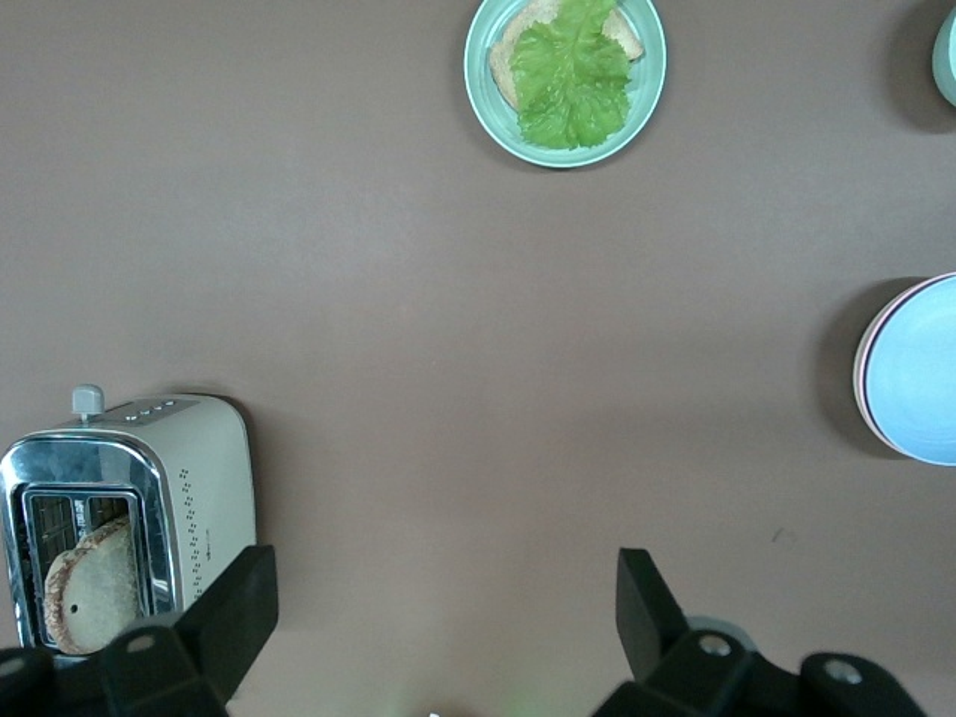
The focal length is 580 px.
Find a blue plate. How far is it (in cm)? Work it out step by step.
Position in the image: (920, 375)
Edge pixels: (904, 292), (904, 454)
Apparent size = 454 − 292 = 162 px
Physical size ≈ 16.6 cm
Depth = focal length × physical size ÷ apparent size = 580 × 16.6 ÷ 162 = 59.4 cm
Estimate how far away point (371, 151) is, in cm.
59.5
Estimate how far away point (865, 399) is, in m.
0.581
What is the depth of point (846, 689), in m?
0.092
